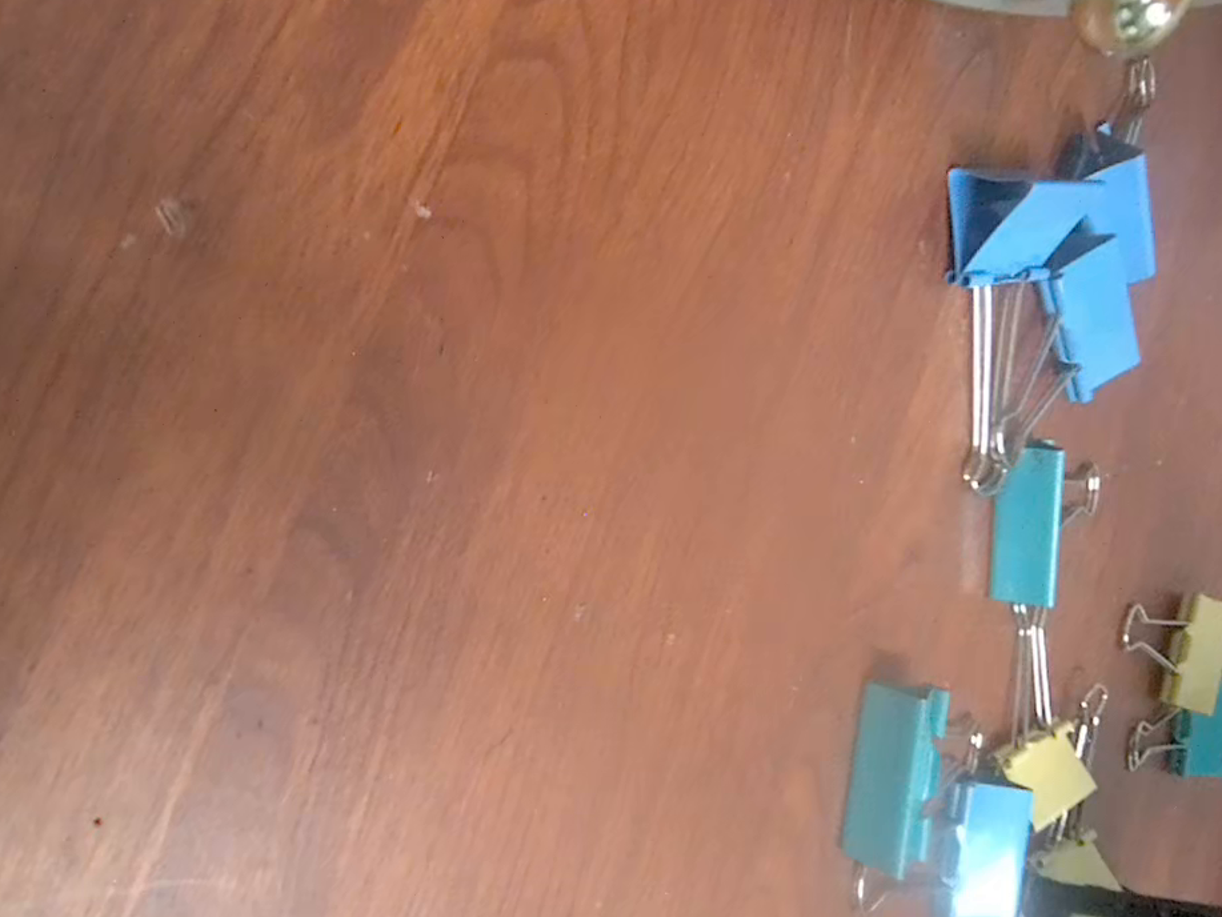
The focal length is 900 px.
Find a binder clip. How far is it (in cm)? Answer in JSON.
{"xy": [1202, 632], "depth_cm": 41.3}
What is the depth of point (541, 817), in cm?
19.8
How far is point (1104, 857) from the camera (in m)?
0.399
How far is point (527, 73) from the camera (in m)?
0.172
